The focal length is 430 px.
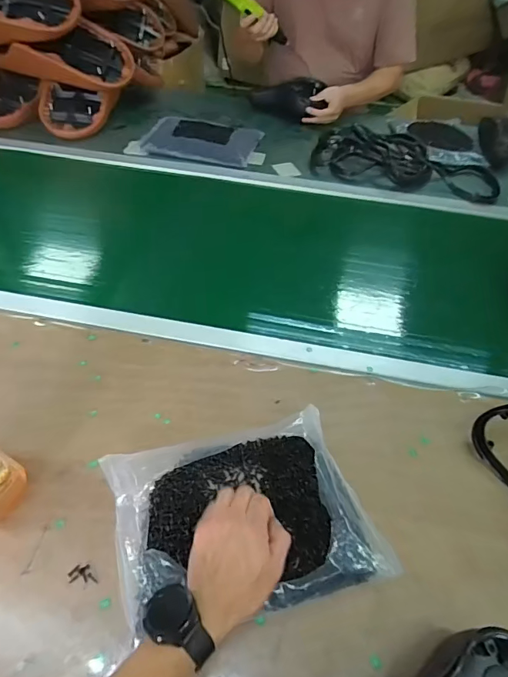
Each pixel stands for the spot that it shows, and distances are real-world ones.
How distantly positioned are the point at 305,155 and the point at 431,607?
104.2cm

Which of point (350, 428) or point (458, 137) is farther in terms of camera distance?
point (458, 137)

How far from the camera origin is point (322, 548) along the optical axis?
1.598 feet

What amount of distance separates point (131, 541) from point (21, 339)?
1.282ft

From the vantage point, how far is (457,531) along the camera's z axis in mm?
537

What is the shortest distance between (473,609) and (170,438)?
1.359 feet

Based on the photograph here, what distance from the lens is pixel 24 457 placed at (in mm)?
563

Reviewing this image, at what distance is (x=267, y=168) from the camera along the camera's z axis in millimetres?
1095

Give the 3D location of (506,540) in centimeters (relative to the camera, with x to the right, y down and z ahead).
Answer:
(31.2, 25.0, 53.1)

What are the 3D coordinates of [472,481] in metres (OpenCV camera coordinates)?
(0.291, 0.190, 0.571)

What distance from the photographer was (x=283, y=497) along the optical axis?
1.746ft

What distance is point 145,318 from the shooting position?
0.747m

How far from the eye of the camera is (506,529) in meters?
0.540

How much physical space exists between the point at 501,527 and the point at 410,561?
0.130m

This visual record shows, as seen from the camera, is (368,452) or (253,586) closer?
(253,586)

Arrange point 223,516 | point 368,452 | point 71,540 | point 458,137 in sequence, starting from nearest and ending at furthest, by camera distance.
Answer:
point 223,516 < point 71,540 < point 368,452 < point 458,137

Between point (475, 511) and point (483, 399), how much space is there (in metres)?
0.189

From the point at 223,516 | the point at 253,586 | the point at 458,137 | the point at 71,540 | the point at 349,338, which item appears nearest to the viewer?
the point at 253,586

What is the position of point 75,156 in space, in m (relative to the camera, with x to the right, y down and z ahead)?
(-0.499, -0.510, 1.203)

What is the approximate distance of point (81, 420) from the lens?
0.607 m

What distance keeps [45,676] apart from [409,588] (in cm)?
38.8

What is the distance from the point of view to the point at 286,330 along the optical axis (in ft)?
2.445

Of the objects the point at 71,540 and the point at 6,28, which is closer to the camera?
the point at 71,540
